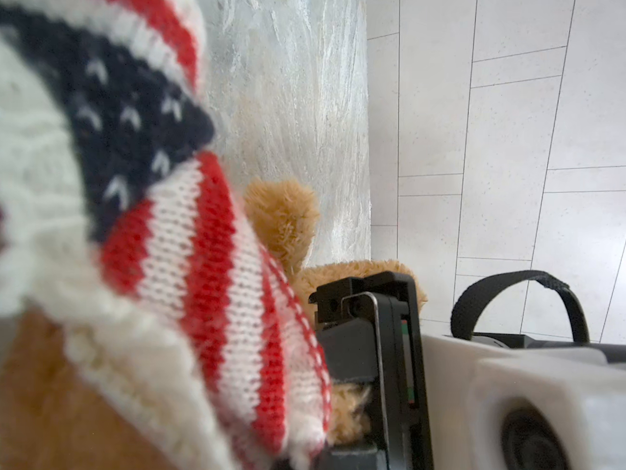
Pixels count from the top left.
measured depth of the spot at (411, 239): 728mm.
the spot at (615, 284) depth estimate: 609mm.
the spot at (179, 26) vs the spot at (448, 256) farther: The spot at (448, 256).
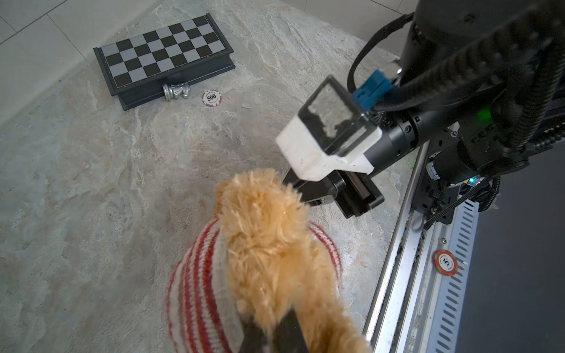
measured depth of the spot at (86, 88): 410mm.
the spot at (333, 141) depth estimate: 99mm.
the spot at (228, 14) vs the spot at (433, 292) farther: The spot at (228, 14).
